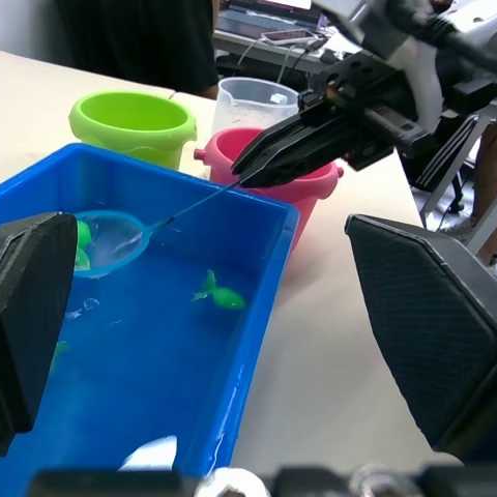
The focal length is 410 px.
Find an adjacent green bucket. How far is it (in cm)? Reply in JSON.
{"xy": [152, 137], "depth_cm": 33.3}
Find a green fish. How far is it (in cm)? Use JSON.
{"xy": [226, 297], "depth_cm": 28.7}
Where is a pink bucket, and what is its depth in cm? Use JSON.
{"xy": [313, 186], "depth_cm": 27.1}
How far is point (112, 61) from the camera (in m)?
0.930
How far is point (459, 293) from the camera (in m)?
0.061
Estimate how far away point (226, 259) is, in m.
0.309
